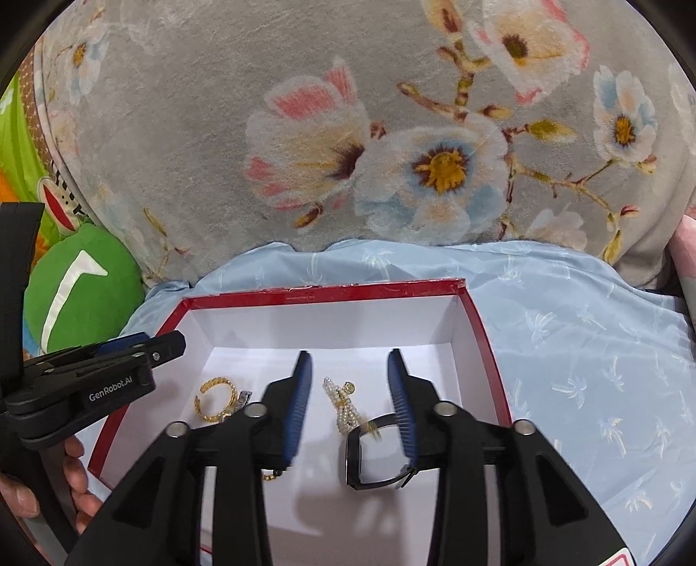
How much extra depth does pixel x=228, y=356 have over pixel x=215, y=431? 26.2 centimeters.
What depth does the camera see pixel x=418, y=325 at? 27.8 centimeters.
Give me the depth of pixel x=242, y=376. 30.0 centimeters.
